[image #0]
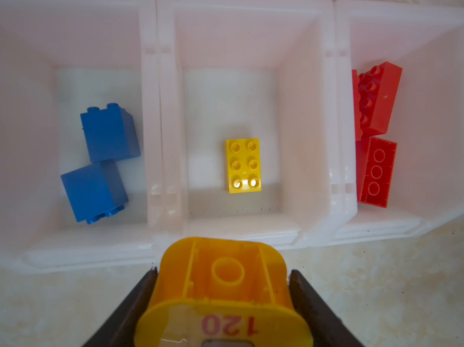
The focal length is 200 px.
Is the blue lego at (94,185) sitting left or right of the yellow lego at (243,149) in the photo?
left

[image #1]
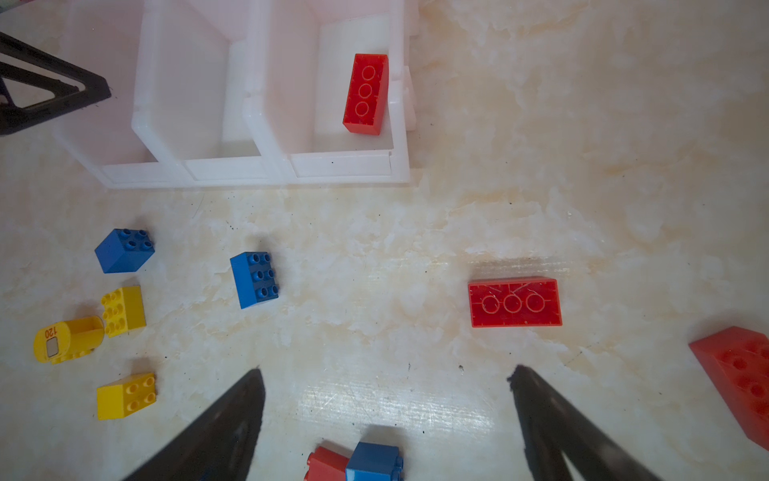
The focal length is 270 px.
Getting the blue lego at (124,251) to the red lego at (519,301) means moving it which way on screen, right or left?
right

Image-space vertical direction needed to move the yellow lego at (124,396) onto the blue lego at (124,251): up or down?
up

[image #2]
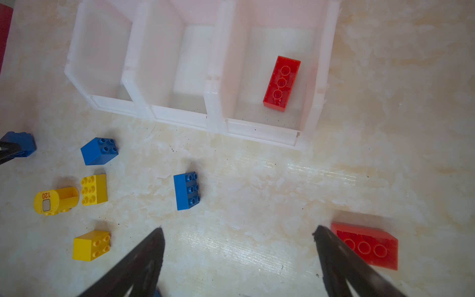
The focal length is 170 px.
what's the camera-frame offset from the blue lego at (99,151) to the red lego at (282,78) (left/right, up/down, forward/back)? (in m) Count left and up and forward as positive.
[-0.297, 0.095, -0.056]

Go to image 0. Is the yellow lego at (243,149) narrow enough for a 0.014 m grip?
no

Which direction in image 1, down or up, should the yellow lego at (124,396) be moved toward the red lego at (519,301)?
up

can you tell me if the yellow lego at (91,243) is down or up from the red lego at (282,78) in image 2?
down

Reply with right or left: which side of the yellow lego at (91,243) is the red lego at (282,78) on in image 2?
right

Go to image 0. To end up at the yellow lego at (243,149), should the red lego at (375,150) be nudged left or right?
left

